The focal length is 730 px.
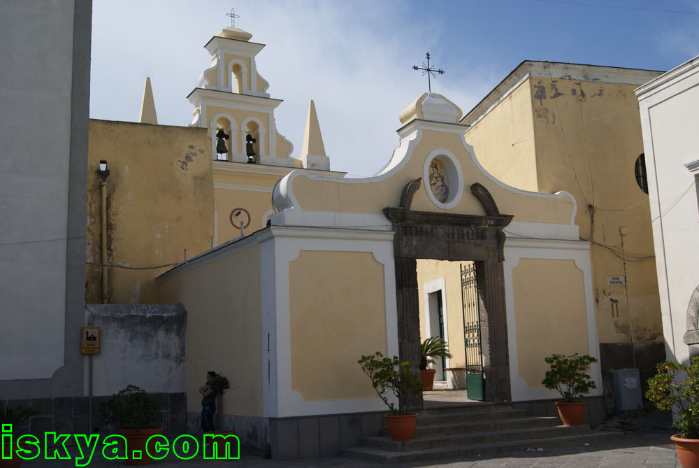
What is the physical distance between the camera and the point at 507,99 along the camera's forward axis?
659 inches

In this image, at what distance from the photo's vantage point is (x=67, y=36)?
43.4ft

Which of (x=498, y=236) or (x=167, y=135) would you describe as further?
(x=167, y=135)

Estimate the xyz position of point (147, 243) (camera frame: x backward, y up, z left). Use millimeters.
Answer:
(-16984, -211, 4701)

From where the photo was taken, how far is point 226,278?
13.2 metres

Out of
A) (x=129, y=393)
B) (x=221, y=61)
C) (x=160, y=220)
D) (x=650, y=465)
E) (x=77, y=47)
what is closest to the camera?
(x=650, y=465)

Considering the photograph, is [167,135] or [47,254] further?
[167,135]

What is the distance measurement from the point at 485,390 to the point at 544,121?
19.8 ft

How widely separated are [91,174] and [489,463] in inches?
443

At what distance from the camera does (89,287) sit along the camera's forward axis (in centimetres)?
1639

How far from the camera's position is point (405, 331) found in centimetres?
1233

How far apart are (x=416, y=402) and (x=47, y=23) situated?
30.6 ft

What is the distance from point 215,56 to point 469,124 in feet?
36.2

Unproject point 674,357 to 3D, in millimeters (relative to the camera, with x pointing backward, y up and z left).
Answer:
(-12781, -2163, -5677)

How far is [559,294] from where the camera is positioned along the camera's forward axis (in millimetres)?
14086

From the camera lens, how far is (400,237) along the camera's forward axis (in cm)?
1260

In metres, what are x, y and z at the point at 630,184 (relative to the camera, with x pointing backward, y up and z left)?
(-15.88, 1.08, -6.11)

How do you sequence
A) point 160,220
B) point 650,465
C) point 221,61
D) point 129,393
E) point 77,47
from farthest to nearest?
point 221,61 > point 160,220 > point 77,47 > point 129,393 > point 650,465

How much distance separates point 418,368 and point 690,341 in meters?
4.64

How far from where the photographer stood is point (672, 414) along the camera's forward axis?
1341cm

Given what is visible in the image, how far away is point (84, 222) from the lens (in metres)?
12.8

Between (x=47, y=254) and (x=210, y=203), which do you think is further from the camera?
(x=210, y=203)

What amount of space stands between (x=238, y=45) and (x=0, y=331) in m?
16.1
